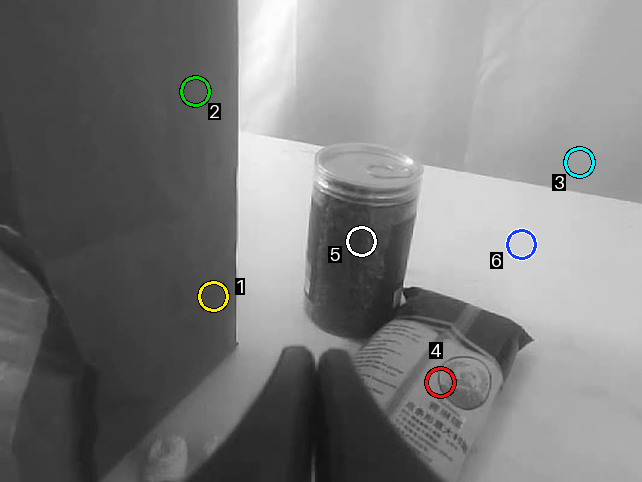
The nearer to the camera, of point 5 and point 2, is point 2.
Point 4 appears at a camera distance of 35.2 cm.
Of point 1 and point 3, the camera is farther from point 3.
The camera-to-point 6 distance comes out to 57.3 cm.
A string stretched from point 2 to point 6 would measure 39.2 cm.
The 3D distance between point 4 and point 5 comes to 10.2 cm.
